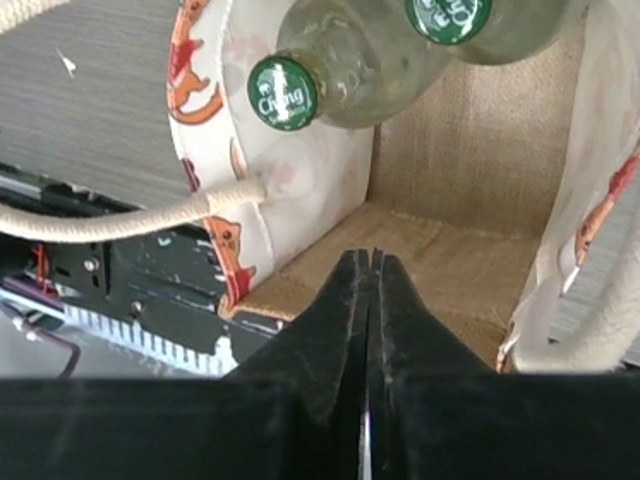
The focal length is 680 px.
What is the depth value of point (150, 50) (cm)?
About 45.9 cm from the camera.
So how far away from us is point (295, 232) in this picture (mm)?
Roughly 340 mm.
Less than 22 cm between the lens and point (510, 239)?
No.
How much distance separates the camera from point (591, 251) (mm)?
Close to 378 mm.
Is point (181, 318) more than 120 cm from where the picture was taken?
No.
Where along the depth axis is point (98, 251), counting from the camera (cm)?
It's about 55.5 cm away.
